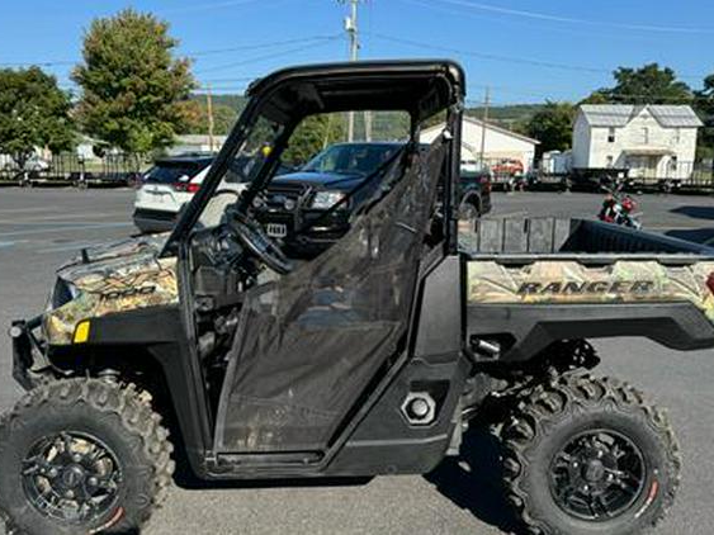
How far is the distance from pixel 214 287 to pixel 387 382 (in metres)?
0.90

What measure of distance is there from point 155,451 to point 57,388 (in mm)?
505

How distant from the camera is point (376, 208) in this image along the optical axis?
267 cm

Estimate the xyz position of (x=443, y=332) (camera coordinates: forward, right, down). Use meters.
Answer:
(2.68, 0.38, 0.29)

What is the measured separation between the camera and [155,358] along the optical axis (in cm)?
271

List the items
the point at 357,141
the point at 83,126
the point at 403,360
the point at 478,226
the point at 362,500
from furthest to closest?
the point at 83,126 > the point at 357,141 > the point at 478,226 > the point at 362,500 > the point at 403,360

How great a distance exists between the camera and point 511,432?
2.85m

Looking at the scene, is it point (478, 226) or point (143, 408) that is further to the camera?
point (478, 226)

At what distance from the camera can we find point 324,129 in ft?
14.6

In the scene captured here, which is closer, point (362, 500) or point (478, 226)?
point (362, 500)

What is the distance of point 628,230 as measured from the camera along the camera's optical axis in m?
3.85

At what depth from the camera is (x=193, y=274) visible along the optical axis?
9.07 ft

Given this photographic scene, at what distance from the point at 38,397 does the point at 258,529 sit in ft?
3.83

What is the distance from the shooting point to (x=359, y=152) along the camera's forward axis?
8.27 meters

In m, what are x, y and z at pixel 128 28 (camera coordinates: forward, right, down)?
(33.98, -12.56, -13.16)

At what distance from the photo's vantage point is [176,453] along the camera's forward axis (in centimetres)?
369

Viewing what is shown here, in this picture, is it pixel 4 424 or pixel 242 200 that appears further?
pixel 242 200

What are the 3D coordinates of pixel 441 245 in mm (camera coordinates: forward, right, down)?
(2717, 378, -99)

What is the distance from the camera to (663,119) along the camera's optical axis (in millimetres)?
63343

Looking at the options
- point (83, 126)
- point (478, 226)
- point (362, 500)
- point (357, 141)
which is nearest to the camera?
point (362, 500)

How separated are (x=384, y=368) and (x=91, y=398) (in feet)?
4.20

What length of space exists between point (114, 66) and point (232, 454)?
3481 centimetres

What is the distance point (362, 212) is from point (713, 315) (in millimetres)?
1852
